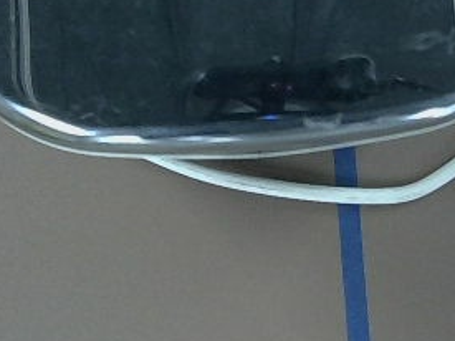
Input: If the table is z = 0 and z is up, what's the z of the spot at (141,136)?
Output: Approx. 179 mm
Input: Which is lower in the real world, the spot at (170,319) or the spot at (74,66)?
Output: The spot at (170,319)
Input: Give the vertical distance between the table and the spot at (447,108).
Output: Approx. 180 mm
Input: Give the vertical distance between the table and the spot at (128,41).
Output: Approx. 181 mm
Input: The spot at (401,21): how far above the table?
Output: Approx. 181 mm
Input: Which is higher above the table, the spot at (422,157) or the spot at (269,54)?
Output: The spot at (269,54)
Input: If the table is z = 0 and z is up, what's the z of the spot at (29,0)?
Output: Approx. 179 mm
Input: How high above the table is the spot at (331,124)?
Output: Approx. 180 mm
